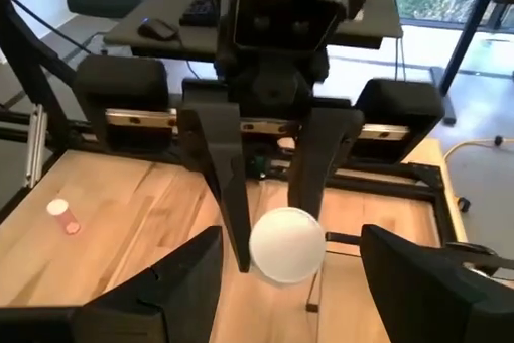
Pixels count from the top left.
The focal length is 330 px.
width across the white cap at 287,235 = 2.6 cm
